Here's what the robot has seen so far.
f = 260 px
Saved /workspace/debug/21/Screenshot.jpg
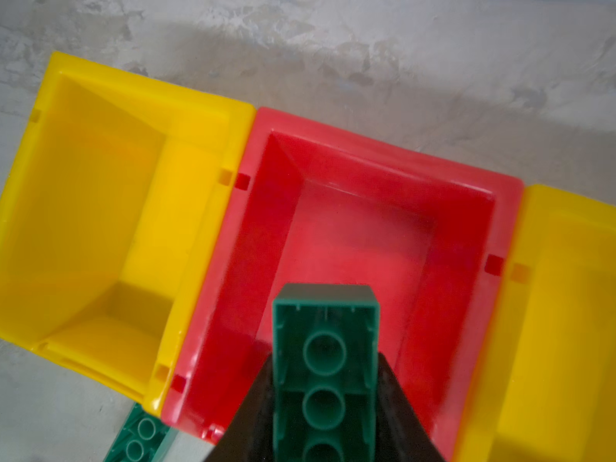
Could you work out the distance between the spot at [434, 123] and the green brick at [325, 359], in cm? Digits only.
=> 17.3
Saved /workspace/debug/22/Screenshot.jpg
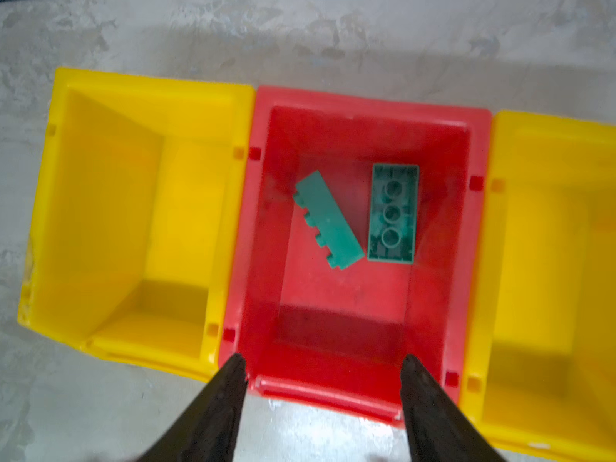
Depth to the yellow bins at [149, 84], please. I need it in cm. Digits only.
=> 14.8
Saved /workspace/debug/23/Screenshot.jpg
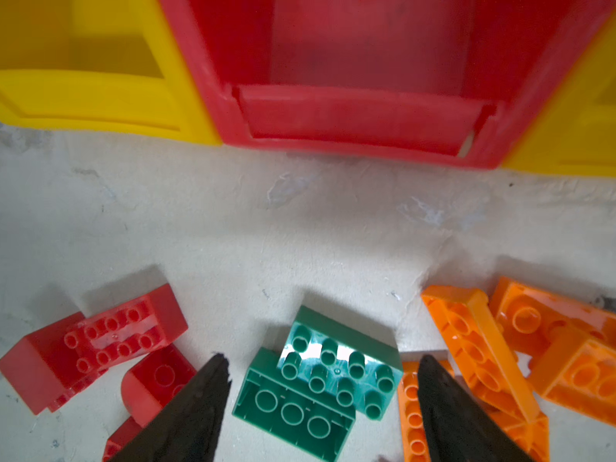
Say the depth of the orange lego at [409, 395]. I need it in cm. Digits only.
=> 14.6
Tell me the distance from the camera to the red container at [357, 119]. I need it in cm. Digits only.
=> 10.0
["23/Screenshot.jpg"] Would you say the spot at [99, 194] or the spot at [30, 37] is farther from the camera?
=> spot at [99, 194]
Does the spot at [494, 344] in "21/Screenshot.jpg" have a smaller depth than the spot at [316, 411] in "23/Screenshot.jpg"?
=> Yep.
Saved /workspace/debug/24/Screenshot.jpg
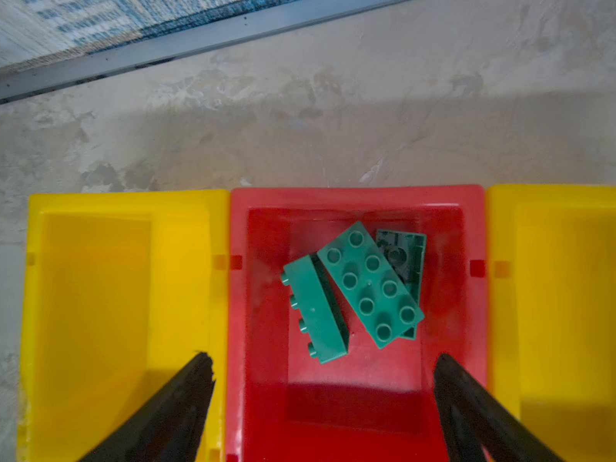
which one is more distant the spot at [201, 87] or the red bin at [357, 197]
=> spot at [201, 87]
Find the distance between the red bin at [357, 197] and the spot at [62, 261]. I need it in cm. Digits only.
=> 17.7
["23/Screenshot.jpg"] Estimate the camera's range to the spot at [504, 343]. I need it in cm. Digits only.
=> 11.4
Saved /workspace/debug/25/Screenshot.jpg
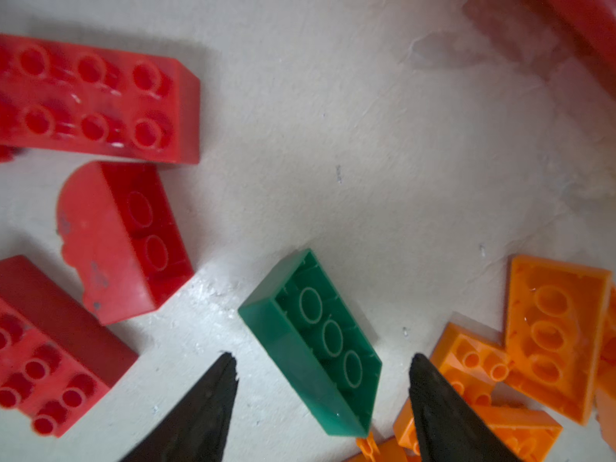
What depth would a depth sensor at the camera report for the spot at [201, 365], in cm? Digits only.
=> 13.0
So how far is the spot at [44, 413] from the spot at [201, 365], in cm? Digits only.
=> 5.6
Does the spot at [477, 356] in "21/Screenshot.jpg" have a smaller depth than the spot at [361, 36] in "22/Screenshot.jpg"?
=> Yep.
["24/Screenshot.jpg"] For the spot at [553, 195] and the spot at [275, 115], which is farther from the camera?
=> spot at [275, 115]
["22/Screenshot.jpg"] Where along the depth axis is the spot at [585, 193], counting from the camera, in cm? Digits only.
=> 17.5
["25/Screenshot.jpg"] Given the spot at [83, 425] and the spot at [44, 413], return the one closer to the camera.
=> spot at [44, 413]
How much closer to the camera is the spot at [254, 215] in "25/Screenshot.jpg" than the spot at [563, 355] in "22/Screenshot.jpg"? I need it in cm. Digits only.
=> 6.2
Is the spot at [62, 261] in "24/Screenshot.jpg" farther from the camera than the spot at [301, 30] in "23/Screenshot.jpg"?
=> Yep.
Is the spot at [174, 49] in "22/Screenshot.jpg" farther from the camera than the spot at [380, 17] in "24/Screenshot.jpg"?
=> Yep.
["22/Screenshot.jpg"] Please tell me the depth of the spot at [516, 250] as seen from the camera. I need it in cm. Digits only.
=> 18.4
